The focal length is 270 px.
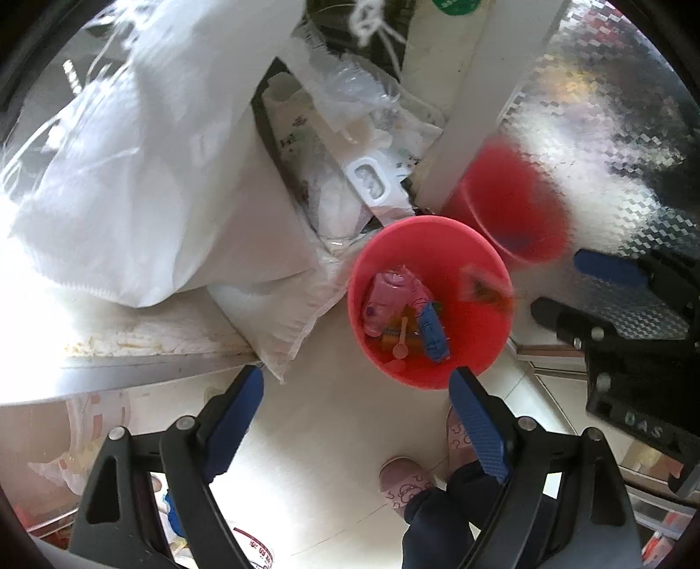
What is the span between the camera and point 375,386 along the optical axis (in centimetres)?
53.7

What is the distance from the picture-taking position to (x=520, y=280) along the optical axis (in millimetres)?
326

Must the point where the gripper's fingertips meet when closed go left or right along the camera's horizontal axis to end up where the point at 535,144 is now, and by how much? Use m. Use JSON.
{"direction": "right", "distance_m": 0.155}

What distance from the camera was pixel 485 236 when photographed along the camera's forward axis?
322 millimetres

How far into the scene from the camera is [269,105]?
0.202 meters

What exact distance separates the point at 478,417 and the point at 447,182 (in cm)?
27.7

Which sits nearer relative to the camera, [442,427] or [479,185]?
[479,185]

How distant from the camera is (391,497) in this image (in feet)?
1.508

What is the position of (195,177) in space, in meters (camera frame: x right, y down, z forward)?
(-0.076, -0.057, 0.105)

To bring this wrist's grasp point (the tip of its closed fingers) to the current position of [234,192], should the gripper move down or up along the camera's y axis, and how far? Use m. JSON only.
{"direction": "up", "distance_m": 0.106}

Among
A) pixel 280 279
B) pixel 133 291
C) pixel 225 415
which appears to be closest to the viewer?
pixel 225 415

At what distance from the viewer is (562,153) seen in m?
0.145

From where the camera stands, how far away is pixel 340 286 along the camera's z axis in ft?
1.358

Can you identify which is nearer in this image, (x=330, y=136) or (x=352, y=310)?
(x=330, y=136)

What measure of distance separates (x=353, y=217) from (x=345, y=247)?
5.8 centimetres

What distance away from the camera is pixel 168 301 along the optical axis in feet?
0.789

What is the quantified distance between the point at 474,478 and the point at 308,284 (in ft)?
1.533

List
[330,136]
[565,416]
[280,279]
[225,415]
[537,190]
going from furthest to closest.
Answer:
1. [565,416]
2. [280,279]
3. [330,136]
4. [537,190]
5. [225,415]

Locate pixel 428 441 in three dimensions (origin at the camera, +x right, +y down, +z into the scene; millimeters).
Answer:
(168, 326, 518)

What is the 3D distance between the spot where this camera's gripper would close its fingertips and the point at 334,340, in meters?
0.426

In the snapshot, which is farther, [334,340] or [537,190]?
[334,340]

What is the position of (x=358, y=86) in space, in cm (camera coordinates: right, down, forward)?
(0.5, -17.2, 17.3)

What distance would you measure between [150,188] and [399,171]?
1.019ft

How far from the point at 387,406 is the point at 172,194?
54.1 centimetres

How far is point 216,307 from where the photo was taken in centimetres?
37.2

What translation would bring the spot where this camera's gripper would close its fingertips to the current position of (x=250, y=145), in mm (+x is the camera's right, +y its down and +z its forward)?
(-76, -147, 38)

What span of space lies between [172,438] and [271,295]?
340 mm
